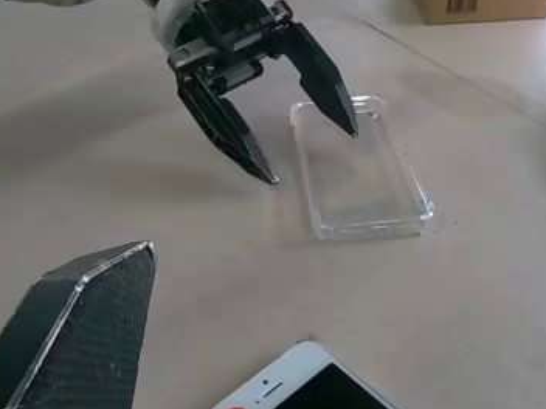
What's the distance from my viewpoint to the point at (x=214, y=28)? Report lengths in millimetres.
It's about 318 mm away.
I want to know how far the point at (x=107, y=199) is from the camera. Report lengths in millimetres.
The depth is 348 mm.
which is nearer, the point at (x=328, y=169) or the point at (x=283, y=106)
That's the point at (x=328, y=169).
